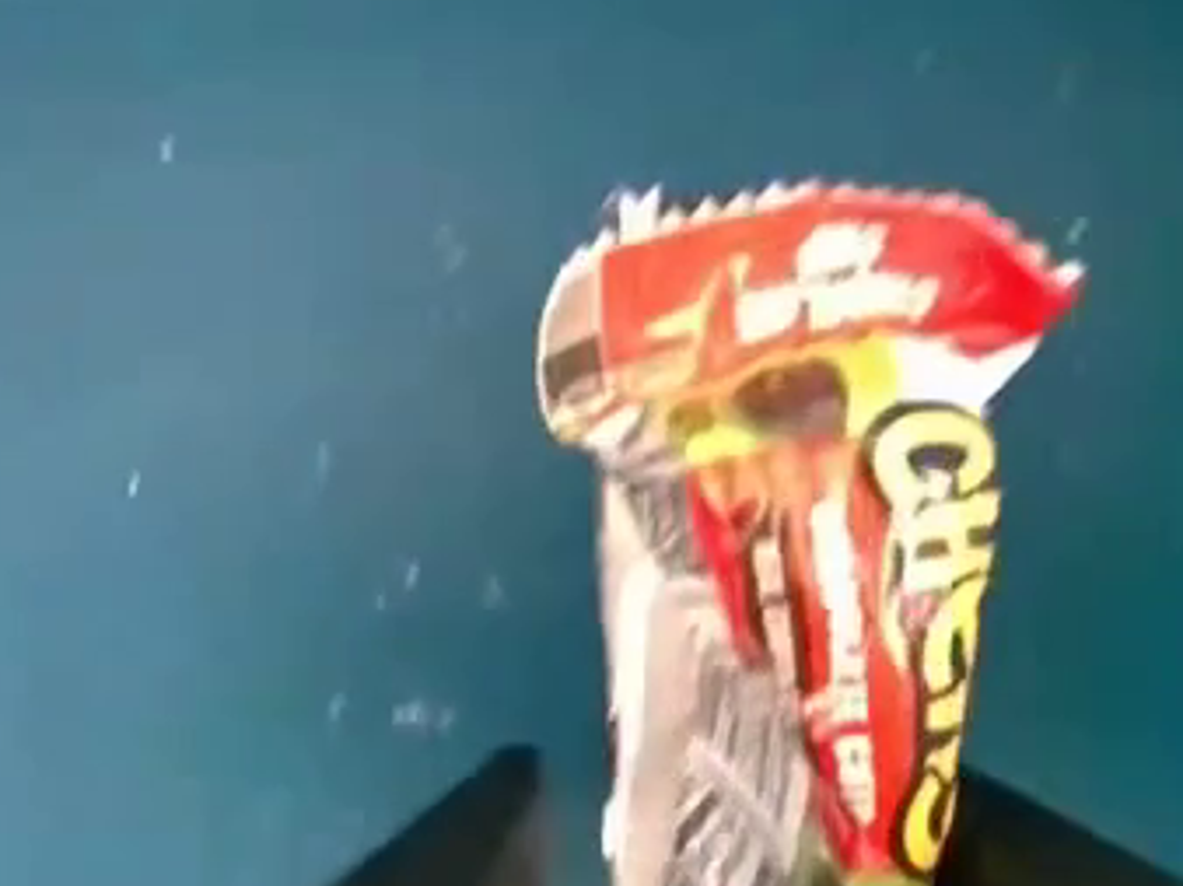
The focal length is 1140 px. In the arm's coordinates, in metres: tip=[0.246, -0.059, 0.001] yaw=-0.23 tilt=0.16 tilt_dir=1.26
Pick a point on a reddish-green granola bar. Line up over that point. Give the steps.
Reddish-green granola bar: at (817, 604)
Going straight down, the gripper lands at: (702, 777)
Error right in the picture ≈ 0.005 m
Error up in the picture ≈ 0.023 m
Picture right, in the arm's axes = (cos(yaw), sin(yaw)) = (cos(-0.23), sin(-0.23)) = (0.974, -0.228)
Picture up, in the arm's axes = (-sin(yaw), cos(yaw)) = (0.228, 0.974)
Move = error right × picture right + error up × picture up = 0.005 × (0.974, -0.228) + 0.023 × (0.228, 0.974) = (0.010, 0.021) m
New position = tip + move = (0.246, -0.059) + (0.010, 0.021) = (0.256, -0.038) m
Length of the move = √(0.010² + 0.021²) = 0.023 m
Lined up already (within 0.02 m)? 0.023 ≥ 0.02, so no
